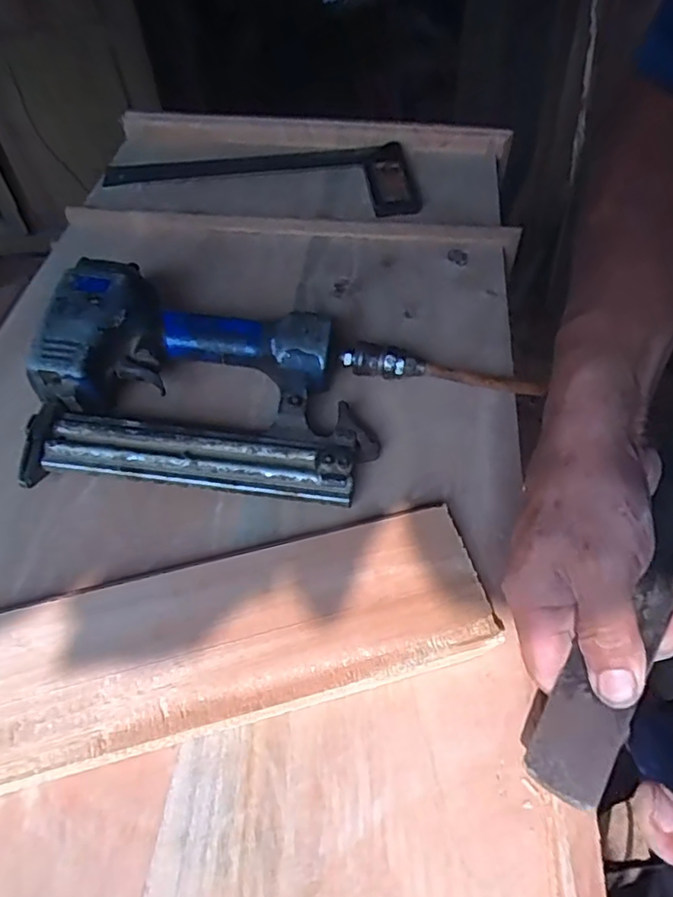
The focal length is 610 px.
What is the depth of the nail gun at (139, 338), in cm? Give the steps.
Endpoints: (27, 426), (380, 446)
Real span ~ 23.5 cm
Span in pixels = sqrt((380 - 27)**2 + (446 - 426)**2) = 354 px
Distance = focal length * real span / span in pixels = 610 * 23.5 / 354 = 40.5 cm
